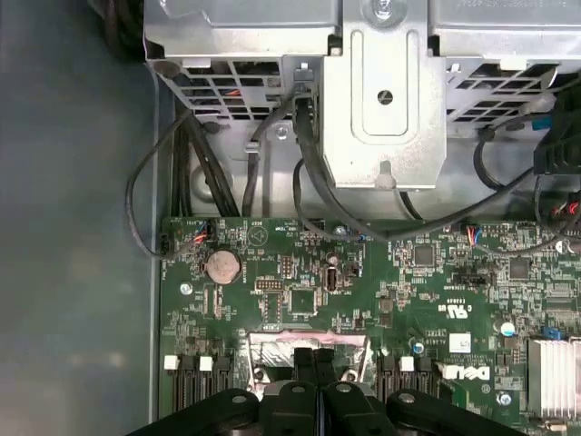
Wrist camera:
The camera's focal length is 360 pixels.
The point at 151,359 lies at roughly 21.5 cm from the camera.
The distance of the point at 151,359 from the point at 232,226 is about 9.3 cm.
For the point at 237,368 versus the point at 422,53, closer to the camera is the point at 422,53.
The camera sees the point at 232,226 at a depth of 22.3 cm.
The camera is separated from the point at 179,45 by 14.6 cm.
